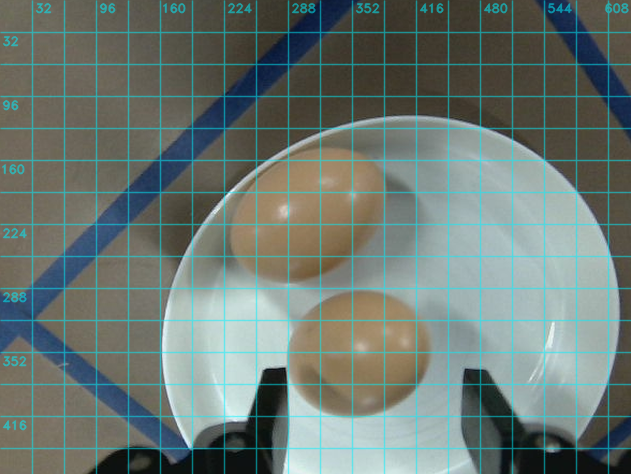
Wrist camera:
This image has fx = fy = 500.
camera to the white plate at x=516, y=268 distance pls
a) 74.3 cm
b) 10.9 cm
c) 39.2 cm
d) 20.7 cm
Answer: d
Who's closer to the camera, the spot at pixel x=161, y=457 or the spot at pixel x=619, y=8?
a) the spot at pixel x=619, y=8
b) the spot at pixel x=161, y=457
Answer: b
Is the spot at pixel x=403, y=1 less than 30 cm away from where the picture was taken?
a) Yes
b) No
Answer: a
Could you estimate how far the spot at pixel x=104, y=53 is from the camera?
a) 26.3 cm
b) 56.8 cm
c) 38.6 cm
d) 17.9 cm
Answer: d
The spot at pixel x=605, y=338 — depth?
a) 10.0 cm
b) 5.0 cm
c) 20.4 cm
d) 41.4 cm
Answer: c
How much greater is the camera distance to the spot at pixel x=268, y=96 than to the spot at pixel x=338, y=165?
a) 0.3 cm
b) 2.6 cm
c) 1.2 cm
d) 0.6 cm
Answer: b
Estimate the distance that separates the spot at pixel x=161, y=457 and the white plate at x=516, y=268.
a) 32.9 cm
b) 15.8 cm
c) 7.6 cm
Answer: b
